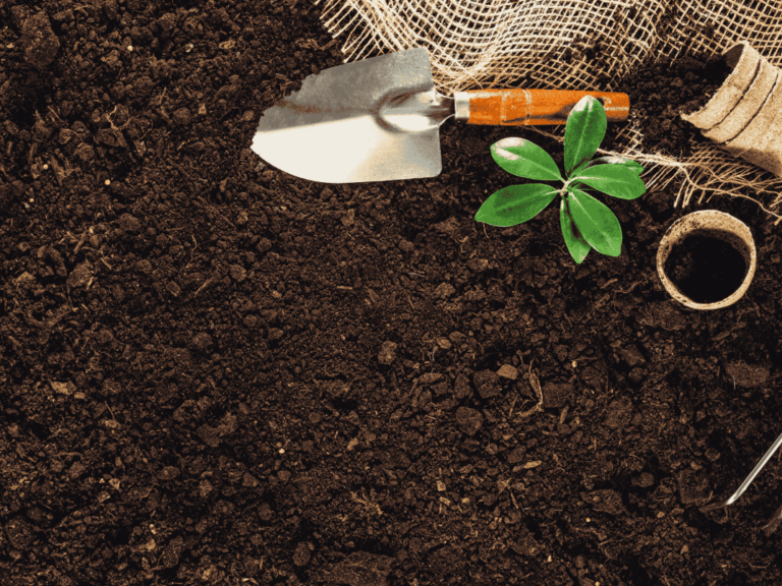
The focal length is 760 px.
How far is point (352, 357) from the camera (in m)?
0.554
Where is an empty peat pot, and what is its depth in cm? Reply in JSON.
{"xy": [765, 119], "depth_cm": 51.6}
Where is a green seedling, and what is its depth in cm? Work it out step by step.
Pixel: (576, 185)
Edge pixels: (485, 200), (643, 181)
Apparent size = sqrt((643 - 485)^2 + (200 - 181)^2) = 159 px
Actual size: about 10.9 cm
Depth = focal length * actual size / apparent size = 760 * 10.9 / 159 = 52.1 cm
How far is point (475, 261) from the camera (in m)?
0.560
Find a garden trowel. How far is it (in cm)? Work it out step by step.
Pixel: (394, 120)
Edge pixels: (254, 138), (625, 95)
Apparent size = sqrt((625 - 254)^2 + (138 - 95)^2) = 373 px
Actual size: about 27.1 cm
Depth = focal length * actual size / apparent size = 760 * 27.1 / 373 = 55.2 cm
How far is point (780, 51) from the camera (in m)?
0.565
